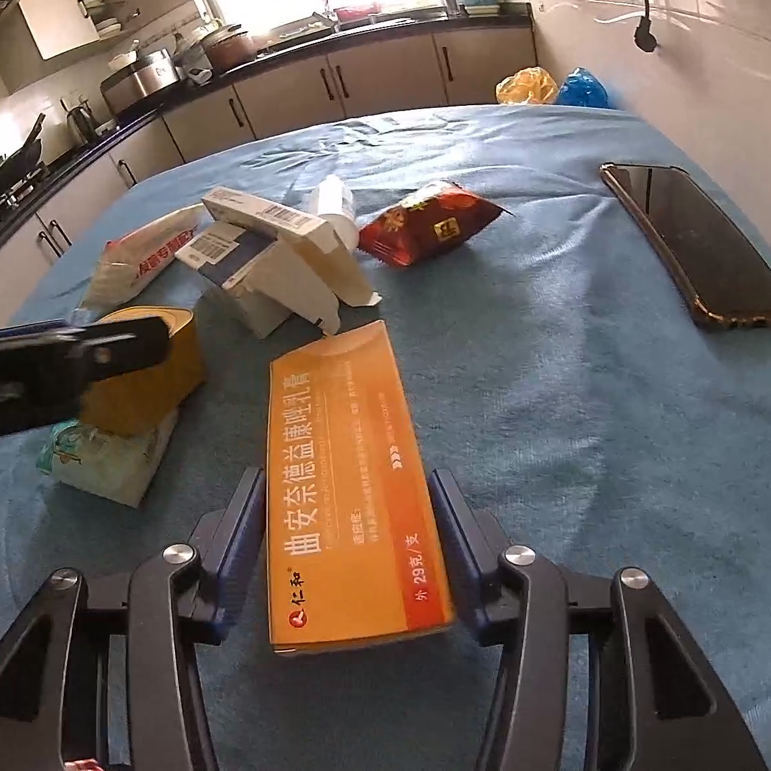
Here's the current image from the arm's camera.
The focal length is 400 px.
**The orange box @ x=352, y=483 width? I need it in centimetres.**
~4.5 cm

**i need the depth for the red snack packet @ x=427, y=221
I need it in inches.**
~7.2 in

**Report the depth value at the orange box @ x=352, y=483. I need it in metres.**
~0.108 m

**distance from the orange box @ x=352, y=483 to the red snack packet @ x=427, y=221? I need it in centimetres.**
~13.5 cm

